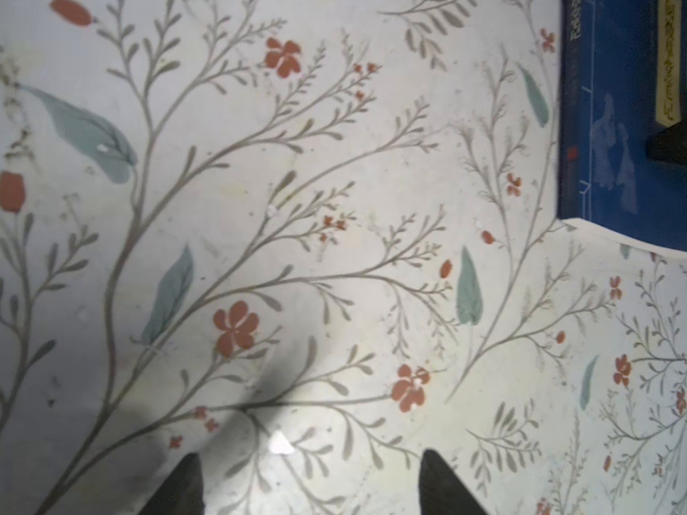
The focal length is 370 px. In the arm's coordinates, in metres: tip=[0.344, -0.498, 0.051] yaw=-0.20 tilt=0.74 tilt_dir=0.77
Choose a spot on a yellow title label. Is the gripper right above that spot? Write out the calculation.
Yellow title label: at (669, 5)
Spot straight below the gripper: (270, 436)
Gap right in the picture ≈ 0.274 m
Gap up in the picture ≈ 0.228 m
Picture right, in the arm's axes = (cos(yaw), sin(yaw)) = (cos(-0.20), sin(-0.20)) = (0.980, -0.199)
Picture up, in the arm's axes = (-sin(yaw), cos(yaw)) = (0.199, 0.980)
Move = gap right * picture right + gap up * picture up = 0.274 * (0.980, -0.199) + 0.228 * (0.199, 0.980) = (0.314, 0.169) m
New position = tip + move = (0.344, -0.498) + (0.314, 0.169) = (0.658, -0.329) m
Distance to move = sqrt(0.314^2 + 0.169^2) = 0.357 m
Lined up (within 0.02 m)? 0.357 >= 0.02, so no
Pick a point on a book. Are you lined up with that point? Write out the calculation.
Book: at (629, 198)
Spot straight below the gripper: (270, 436)
Gap right in the picture ≈ 0.213 m
Gap up in the picture ≈ 0.097 m
Picture right, in the arm's axes = (cos(yaw), sin(yaw)) = (cos(-0.20), sin(-0.20)) = (0.980, -0.199)
Picture up, in the arm's axes = (-sin(yaw), cos(yaw)) = (0.199, 0.980)
Move = gap right * picture right + gap up * picture up = 0.213 * (0.980, -0.199) + 0.097 * (0.199, 0.980) = (0.228, 0.053) m
New position = tip + move = (0.344, -0.498) + (0.228, 0.053) = (0.572, -0.445) m
Distance to move = sqrt(0.228^2 + 0.053^2) = 0.234 m
Lined up (within 0.02 m)? 0.234 >= 0.02, so no
